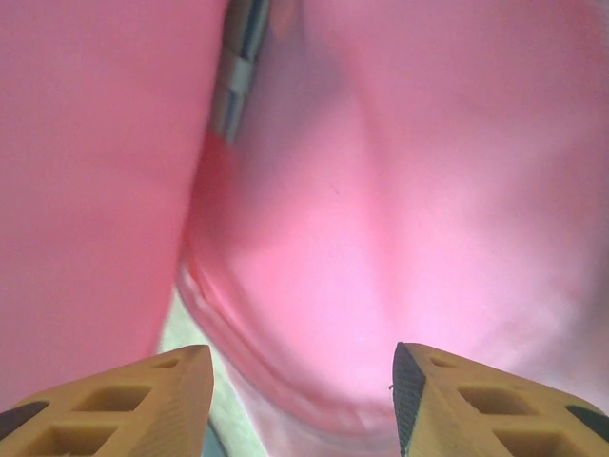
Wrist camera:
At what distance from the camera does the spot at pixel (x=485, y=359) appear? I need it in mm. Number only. 150
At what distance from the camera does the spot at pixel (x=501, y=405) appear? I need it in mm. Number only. 71
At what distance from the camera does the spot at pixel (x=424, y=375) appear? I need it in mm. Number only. 74
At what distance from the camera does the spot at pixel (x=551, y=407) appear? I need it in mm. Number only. 62
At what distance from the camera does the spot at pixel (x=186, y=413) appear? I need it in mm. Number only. 75
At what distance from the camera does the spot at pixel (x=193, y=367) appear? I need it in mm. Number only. 80
